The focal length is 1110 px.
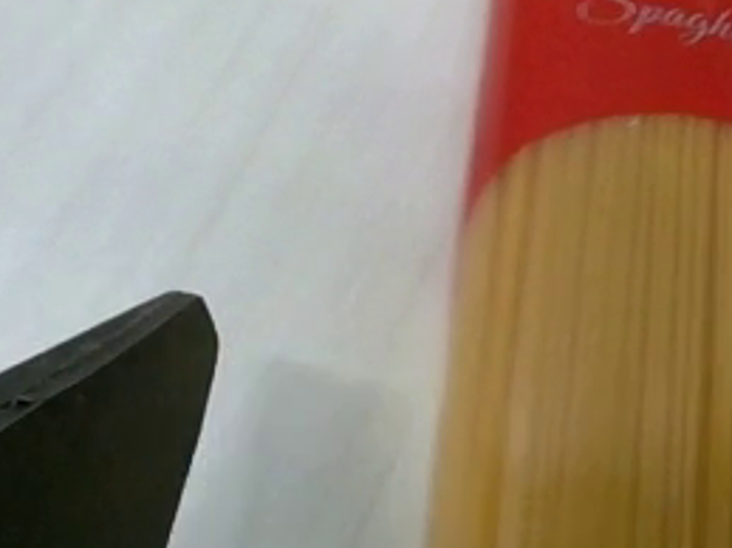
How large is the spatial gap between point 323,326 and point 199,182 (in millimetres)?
35

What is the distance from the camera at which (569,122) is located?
0.613 feet

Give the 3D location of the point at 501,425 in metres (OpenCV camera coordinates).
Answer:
(0.021, 0.023, 0.173)

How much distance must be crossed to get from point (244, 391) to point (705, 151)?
87mm

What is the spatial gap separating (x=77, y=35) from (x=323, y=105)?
0.153 ft

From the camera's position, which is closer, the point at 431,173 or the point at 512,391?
the point at 512,391

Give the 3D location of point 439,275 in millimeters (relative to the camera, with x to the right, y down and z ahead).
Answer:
(14, 0, 204)

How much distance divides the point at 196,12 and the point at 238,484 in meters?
0.09

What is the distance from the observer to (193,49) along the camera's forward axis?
215 millimetres

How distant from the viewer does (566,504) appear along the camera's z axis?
16.3 centimetres

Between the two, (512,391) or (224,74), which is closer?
(512,391)

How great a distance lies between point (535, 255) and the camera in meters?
0.18

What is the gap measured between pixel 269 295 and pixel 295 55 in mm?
49

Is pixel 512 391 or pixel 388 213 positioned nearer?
pixel 512 391

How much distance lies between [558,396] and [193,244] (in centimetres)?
7.1

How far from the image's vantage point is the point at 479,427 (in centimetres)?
17.6

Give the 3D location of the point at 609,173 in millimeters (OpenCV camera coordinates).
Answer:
(40, -17, 182)

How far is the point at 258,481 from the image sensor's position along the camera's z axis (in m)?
0.19

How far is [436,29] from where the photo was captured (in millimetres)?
222

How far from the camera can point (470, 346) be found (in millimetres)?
183

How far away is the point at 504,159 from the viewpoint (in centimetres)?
19.0
